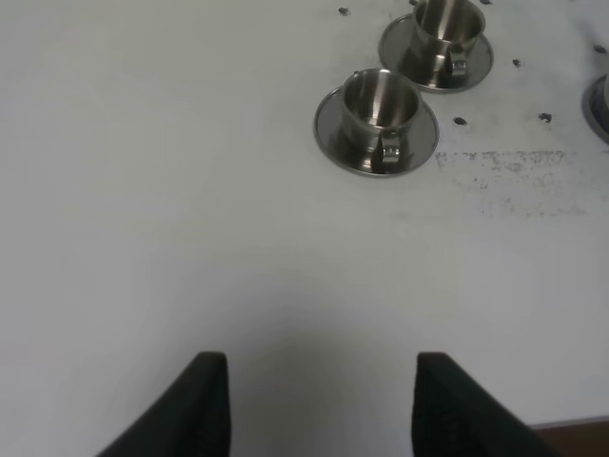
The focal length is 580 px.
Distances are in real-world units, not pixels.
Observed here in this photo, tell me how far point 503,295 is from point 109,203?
268 millimetres

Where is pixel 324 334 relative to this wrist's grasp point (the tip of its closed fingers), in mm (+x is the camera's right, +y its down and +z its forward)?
(5, 33, 228)

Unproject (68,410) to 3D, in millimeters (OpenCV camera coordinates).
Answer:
(-133, 98, 320)

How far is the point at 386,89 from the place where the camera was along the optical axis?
41.8 cm

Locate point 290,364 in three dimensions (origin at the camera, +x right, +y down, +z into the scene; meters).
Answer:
(-0.011, 0.078, 0.341)

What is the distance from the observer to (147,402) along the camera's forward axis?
1.065ft

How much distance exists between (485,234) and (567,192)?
3.00 inches

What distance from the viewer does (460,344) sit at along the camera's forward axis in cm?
35.4

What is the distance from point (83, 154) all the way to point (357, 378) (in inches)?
9.75

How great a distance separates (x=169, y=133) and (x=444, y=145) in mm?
207

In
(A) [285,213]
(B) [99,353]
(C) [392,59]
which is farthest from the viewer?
(C) [392,59]

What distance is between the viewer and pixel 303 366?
1.118ft

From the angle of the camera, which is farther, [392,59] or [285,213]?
[392,59]

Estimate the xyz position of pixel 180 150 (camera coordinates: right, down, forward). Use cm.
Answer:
(-9.4, -5.9, 42.1)

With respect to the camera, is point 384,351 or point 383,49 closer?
point 384,351

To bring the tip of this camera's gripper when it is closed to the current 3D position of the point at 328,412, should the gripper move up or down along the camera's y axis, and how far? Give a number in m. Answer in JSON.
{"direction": "down", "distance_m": 0.072}

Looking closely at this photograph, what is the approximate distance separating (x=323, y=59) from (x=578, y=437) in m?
0.332

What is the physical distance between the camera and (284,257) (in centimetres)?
37.9

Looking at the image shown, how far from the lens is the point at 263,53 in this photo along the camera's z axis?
481 mm

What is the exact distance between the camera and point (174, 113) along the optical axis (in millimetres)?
440

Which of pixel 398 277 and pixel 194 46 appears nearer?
pixel 398 277

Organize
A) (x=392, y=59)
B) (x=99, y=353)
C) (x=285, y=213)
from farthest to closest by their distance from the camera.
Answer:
(x=392, y=59) > (x=285, y=213) > (x=99, y=353)

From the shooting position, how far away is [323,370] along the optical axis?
340 mm

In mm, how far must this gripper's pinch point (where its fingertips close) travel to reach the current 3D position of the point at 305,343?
228

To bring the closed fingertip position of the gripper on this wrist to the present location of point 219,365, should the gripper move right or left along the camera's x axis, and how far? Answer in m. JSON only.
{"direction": "left", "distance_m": 0.021}

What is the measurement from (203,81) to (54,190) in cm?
14.3

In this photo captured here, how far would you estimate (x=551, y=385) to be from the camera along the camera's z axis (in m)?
0.344
